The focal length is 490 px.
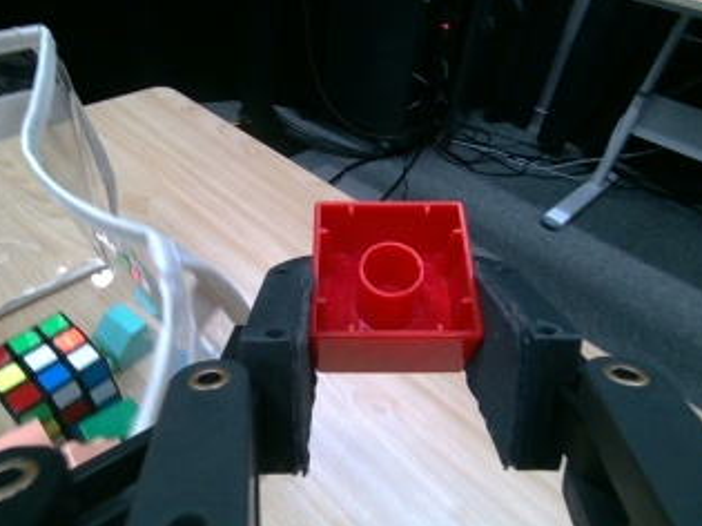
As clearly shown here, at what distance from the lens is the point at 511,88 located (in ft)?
6.845

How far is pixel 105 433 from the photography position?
0.279 meters

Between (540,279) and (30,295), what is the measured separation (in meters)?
1.343

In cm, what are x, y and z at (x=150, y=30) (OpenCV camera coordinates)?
(-61.2, -71.1, 146.6)

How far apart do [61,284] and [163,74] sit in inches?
54.51

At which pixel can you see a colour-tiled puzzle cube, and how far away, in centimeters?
(47, 368), 28.8 centimeters

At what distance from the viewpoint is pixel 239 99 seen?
6.284 feet

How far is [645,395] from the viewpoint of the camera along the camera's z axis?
0.204ft

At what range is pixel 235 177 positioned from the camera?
555mm

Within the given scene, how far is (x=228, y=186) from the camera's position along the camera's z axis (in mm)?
539

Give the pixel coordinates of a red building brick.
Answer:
[391, 286]

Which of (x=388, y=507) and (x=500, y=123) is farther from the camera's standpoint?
(x=500, y=123)

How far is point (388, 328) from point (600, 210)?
189.8 cm

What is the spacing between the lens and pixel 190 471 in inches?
2.03

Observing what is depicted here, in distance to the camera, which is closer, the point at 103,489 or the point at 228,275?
the point at 103,489

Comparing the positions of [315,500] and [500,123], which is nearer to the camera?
[315,500]

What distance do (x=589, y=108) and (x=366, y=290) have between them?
2.140 meters

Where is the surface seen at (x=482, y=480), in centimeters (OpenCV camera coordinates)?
(8.9, 14.8, 32.9)

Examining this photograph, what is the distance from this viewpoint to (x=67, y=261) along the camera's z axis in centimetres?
43.2
